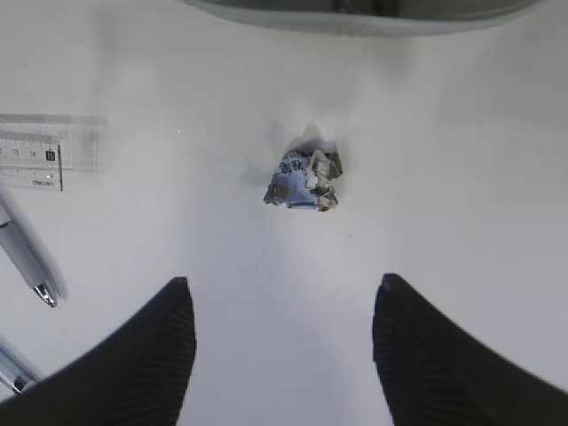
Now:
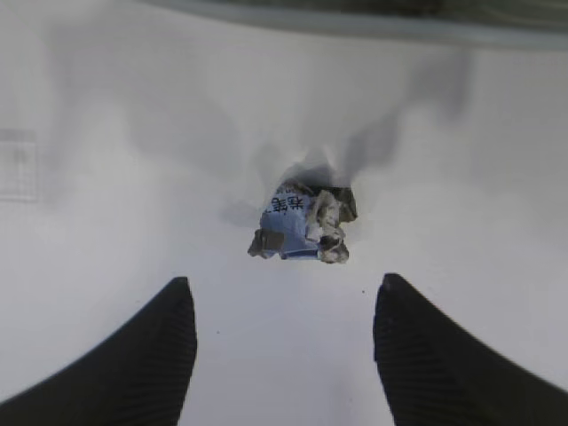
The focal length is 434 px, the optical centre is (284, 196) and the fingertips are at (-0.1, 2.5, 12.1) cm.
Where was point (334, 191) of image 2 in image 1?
[325, 153]
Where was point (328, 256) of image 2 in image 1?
[322, 201]
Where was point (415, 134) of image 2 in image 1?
[377, 101]
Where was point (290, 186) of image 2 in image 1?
[293, 152]
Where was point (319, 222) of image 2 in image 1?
[314, 172]
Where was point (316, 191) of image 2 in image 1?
[311, 153]
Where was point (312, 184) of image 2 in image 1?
[309, 152]
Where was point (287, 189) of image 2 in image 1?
[291, 155]
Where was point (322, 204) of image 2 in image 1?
[316, 159]
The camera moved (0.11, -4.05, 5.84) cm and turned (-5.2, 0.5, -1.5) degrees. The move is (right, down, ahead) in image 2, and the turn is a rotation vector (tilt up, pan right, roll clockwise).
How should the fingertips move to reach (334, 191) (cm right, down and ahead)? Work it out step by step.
Same point in image 1: (325, 153)
Lens distortion: small
With the camera's turn undone = (325, 153) rotated by (5.2, -0.5, 1.5) degrees = (323, 114)
Parallax in y = 114 - 191 = -77 px
Pixels from centre = 114 - 196 = -82 px
Depth = (focal length · move down - pixels from centre · move ahead) / parallax = (434 · (-4.05) - (-82) · 5.84) / (-77) = (-1757.7 - (-478.88)) / (-77) = -1278.82 / (-77) = 16.6 cm
Right of the camera = (x - centre x) · depth / focal length = (334 - 284) · 16.6 / 434 = 1.9 cm
Down from the camera = (y - centre y) · depth / focal length = (191 - 196) · 16.6 / 434 = -0.2 cm
From the fingertips = (right, down, depth) - fingertips = (1.9, -0.2, 16.6) - (-0.1, 2.5, 12.1) = (2.0, -2.7, 4.5) cm
Would the fingertips close on that exact spot? no
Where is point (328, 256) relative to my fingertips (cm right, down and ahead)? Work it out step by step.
Same point in image 1: (322, 201)
Lens distortion: small
With the camera's turn undone = (322, 201) rotated by (5.2, -0.5, 1.5) degrees = (319, 163)
Parallax in y = 163 - 256 = -93 px
Pixels from centre = 163 - 196 = -33 px
Depth = (focal length · move down - pixels from centre · move ahead) / parallax = (434 · (-4.05) - (-33) · 5.84) / (-93) = (-1757.7 - (-192.72)) / (-93) = -1564.98 / (-93) = 16.8 cm
Right of the camera = (x - centre x) · depth / focal length = (328 - 284) · 16.8 / 434 = 1.7 cm
Down from the camera = (y - centre y) · depth / focal length = (256 - 196) · 16.8 / 434 = 2.3 cm
From the fingertips = (right, down, depth) - fingertips = (1.7, 2.3, 16.8) - (-0.1, 2.5, 12.1) = (1.8, -0.2, 4.7) cm
Would the fingertips close on that exact spot? no
